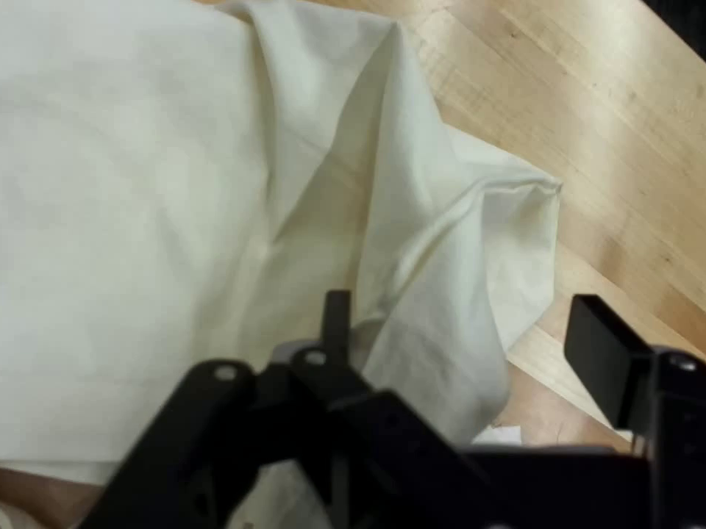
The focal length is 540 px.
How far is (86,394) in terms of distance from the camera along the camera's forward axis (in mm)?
190

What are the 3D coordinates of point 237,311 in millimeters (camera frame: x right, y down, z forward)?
(-47, 19, 224)

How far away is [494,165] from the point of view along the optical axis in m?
0.269

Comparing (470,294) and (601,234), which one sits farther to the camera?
(601,234)

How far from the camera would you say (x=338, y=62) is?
235mm

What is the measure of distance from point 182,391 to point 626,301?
29.3cm

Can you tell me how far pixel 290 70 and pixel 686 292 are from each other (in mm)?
285

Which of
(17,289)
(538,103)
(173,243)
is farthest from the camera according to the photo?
(538,103)

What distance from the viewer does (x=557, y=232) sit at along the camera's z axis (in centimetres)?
31.1

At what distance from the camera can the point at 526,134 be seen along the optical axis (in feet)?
1.034

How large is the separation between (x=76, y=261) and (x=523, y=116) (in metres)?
0.249

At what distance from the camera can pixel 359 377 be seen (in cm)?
11.2

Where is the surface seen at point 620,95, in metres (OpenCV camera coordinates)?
(0.175, -0.111, 0.349)

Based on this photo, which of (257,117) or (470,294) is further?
(257,117)

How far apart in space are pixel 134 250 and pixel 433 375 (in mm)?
121

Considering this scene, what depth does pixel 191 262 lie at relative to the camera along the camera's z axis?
21.6cm

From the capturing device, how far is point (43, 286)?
0.631 feet

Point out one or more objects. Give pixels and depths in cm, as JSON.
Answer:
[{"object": "bag", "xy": [440, 345], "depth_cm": 19.6}]
